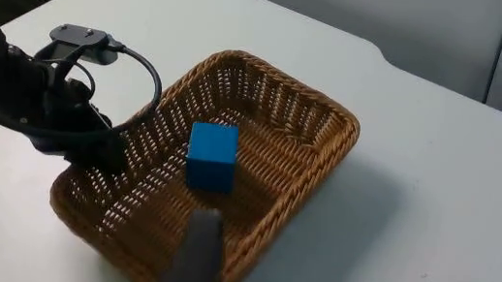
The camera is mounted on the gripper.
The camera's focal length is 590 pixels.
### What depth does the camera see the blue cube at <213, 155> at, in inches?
24 in

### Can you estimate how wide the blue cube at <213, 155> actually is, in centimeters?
5 cm

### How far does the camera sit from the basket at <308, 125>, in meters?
0.68 m

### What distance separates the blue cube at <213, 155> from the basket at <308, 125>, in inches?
5 in

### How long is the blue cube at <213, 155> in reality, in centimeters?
7 cm

